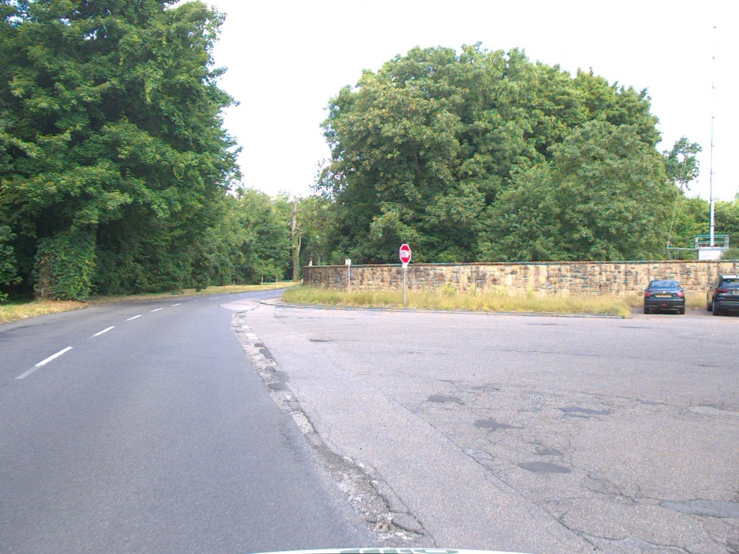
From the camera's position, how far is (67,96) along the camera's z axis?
31.1 m

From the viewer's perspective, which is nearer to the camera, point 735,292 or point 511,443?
point 511,443

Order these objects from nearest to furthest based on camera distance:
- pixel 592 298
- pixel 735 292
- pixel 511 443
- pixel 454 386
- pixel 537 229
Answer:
1. pixel 511 443
2. pixel 454 386
3. pixel 735 292
4. pixel 592 298
5. pixel 537 229

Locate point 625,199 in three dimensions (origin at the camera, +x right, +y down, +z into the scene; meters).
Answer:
(16.88, -4.88, 49.37)

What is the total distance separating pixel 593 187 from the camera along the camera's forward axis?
165 feet

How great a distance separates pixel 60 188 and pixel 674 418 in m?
28.0

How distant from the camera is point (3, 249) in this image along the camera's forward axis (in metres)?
35.6

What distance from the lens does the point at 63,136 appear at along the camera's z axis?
33.8 m

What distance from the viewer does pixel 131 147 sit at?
3273cm

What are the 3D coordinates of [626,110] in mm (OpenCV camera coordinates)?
(22424, -13813, 65180)

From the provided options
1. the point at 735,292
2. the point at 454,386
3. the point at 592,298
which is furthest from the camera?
the point at 592,298

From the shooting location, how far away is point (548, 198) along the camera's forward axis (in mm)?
49955

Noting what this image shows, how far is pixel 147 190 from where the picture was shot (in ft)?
113

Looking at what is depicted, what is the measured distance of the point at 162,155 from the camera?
113ft

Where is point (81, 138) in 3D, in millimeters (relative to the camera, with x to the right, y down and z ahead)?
(-14418, -6602, 37048)

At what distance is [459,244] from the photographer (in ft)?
199

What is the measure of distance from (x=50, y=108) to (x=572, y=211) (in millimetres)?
32869

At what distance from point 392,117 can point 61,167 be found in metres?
31.4

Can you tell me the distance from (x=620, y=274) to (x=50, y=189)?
2779cm

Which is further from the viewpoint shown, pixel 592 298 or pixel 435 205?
pixel 435 205

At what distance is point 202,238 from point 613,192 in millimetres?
34618

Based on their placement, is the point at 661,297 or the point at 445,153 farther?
the point at 445,153

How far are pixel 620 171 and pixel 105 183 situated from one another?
111 ft
